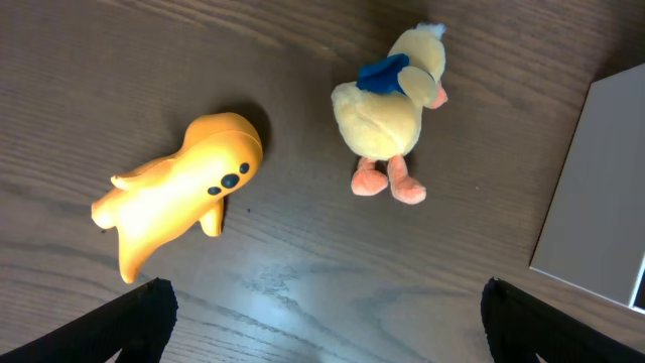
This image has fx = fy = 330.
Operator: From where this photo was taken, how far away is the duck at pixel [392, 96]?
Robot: 247 millimetres
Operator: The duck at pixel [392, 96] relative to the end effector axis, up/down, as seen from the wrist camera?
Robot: 21 millimetres up
